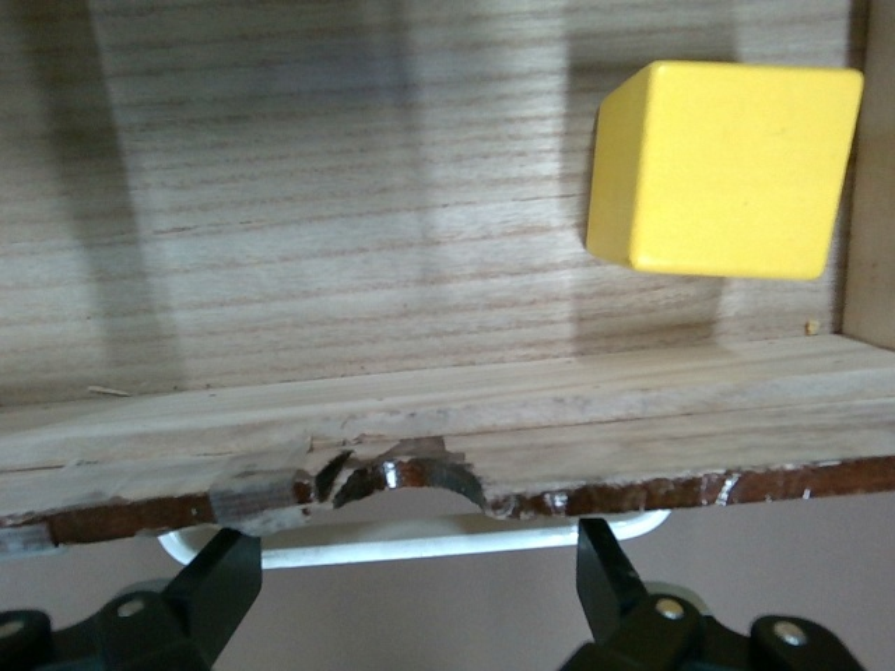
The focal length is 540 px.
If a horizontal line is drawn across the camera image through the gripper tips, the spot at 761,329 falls above it.
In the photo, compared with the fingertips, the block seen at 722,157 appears higher.
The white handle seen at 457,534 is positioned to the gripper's right.
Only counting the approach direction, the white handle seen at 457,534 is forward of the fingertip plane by 0.9 centimeters.
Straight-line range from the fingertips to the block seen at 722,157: 13.5 centimeters.
